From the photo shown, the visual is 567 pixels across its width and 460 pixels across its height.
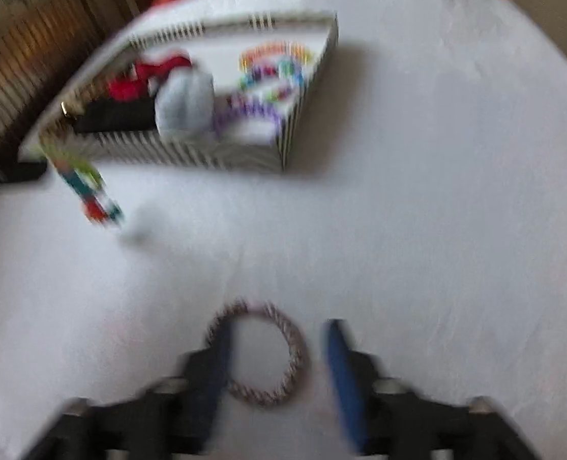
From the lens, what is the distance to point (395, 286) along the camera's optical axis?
175 millimetres

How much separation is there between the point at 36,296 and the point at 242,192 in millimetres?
216

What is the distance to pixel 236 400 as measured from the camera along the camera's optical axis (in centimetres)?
15.4

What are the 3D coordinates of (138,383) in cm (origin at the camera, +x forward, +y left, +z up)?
(16.6, 9.2, -9.7)

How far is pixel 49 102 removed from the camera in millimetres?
495

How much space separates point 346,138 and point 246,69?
0.158 meters

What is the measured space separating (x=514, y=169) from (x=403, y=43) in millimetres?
213

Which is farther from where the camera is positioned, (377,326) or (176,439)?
(377,326)

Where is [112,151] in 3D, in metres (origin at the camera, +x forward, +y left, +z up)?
(0.265, 0.165, 0.079)

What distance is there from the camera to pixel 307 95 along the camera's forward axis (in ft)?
0.810

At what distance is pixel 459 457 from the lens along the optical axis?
0.053 m

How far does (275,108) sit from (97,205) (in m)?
0.172

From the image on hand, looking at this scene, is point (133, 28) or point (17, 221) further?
point (133, 28)

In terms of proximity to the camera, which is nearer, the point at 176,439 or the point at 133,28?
the point at 176,439

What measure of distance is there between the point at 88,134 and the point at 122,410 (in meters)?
0.296

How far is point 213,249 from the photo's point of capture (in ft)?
0.684

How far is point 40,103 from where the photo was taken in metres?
0.472

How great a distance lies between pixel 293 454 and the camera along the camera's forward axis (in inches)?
5.28

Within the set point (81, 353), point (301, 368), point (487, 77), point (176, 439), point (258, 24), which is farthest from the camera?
point (258, 24)

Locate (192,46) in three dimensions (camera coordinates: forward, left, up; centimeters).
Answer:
(38.2, 12.9, 26.8)

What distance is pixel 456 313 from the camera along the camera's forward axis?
0.521 feet

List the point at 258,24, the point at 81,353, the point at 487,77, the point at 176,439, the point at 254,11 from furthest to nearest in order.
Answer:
the point at 254,11
the point at 258,24
the point at 487,77
the point at 81,353
the point at 176,439
